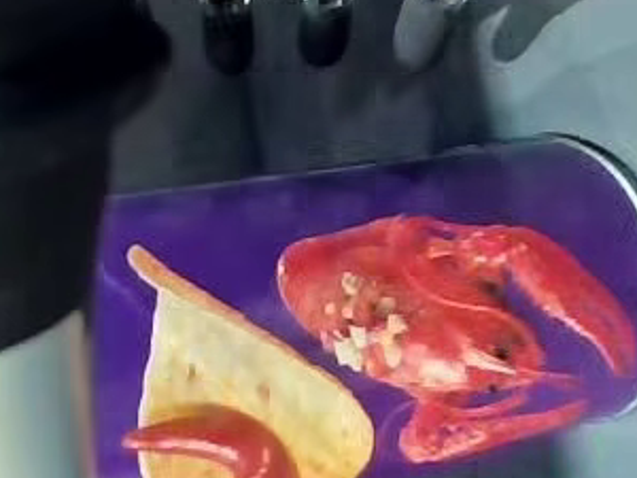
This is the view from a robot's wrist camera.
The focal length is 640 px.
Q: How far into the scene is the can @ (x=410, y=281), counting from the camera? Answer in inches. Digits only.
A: 5
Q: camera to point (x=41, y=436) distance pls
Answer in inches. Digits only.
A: 3
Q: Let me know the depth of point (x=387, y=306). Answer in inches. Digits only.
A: 4
